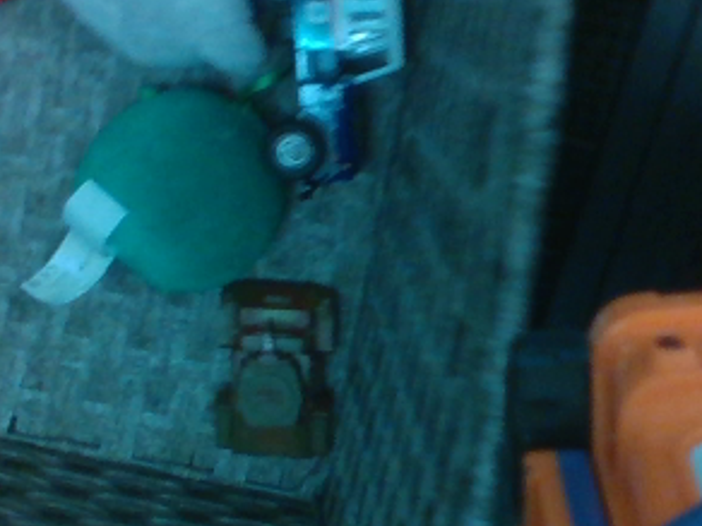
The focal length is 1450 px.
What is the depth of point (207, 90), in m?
0.611
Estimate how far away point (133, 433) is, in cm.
65.8
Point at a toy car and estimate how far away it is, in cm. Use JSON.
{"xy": [277, 402], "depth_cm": 64.3}
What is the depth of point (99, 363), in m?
0.650
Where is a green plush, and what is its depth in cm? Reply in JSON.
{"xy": [181, 157], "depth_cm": 59.4}
